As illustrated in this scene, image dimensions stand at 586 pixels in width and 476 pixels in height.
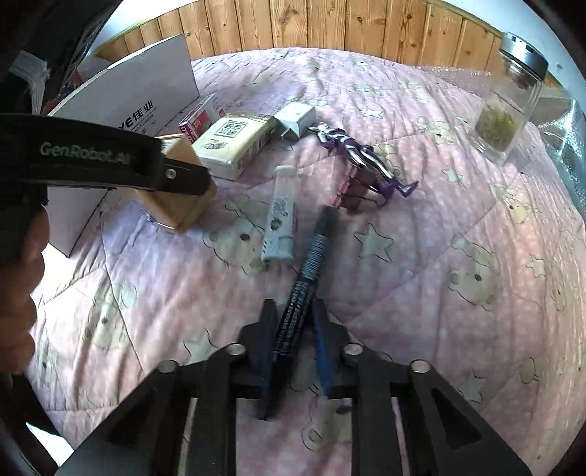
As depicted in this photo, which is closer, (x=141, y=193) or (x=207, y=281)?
(x=141, y=193)

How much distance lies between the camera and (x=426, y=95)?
0.270 metres

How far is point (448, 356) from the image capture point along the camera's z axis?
4.05 inches

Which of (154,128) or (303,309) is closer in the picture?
(303,309)

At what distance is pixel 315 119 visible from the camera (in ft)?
0.707

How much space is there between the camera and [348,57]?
1.170 ft

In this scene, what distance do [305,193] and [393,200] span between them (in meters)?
0.068

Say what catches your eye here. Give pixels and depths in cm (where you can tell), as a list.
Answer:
- black marker [306,278]: 12.5 cm
- clear-capped tube [280,223]

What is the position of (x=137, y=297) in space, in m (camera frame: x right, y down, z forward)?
(-0.111, 0.035, 0.130)

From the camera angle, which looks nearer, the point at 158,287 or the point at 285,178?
the point at 158,287

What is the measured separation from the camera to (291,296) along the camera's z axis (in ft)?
0.397

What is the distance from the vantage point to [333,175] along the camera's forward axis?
0.565 feet

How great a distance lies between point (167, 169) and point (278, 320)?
101 millimetres

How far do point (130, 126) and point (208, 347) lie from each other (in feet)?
0.832

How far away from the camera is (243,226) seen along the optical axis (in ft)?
0.506

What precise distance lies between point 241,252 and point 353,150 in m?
0.115

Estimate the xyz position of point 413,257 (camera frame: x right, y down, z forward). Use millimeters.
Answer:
(81, 7, 136)

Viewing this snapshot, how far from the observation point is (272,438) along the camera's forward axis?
0.089m
